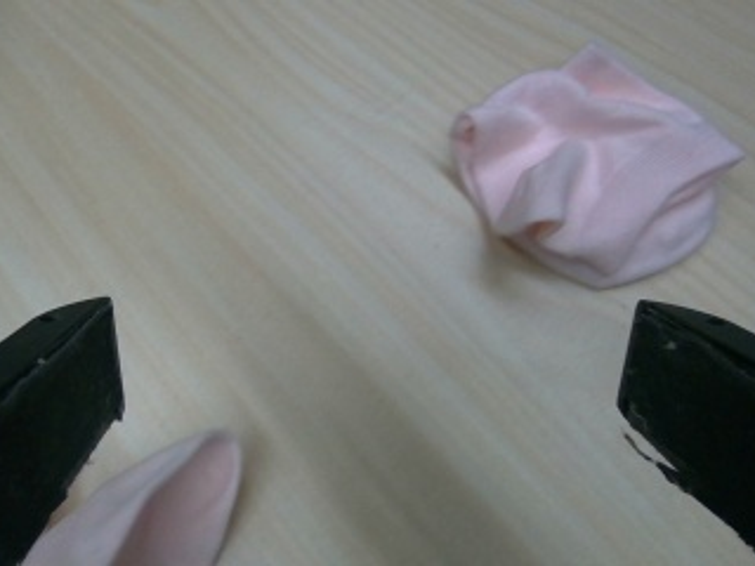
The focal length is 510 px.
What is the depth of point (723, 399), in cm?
6.8
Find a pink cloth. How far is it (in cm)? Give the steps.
Pixel: (593, 159)
Edge pixels: (487, 100), (701, 242)
Span in pixels = √((701 - 487)² + (242 - 100)²) = 257 px
Actual span ≈ 9.0 cm
Distance from the camera = focal length · actual span / span in pixels = 510 · 9.0 / 257 = 17.9 cm
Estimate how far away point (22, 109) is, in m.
0.238
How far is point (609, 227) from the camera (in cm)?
17.1
